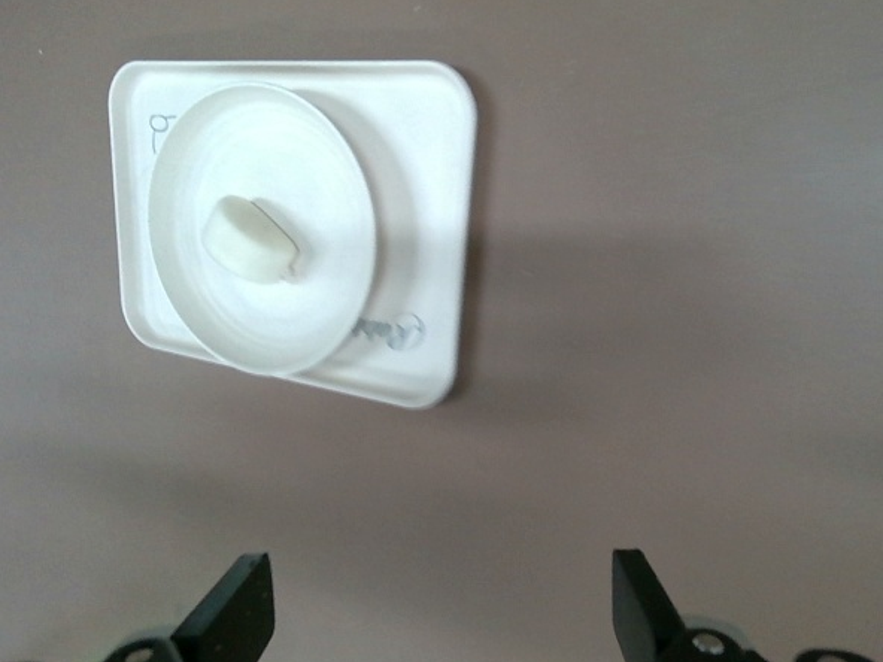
Q1. Where in the image do you see the bun, and how far from the camera (in m)?
A1. (258, 236), 0.397 m

Q2. The tray at pixel (439, 213): how far above or below the gripper axis, as the wrist camera sees it? Tell me briefly.
A2. Around 0.124 m up, I think.

Q3. Does the photo show a plate? (yes/no)
A3. Yes.

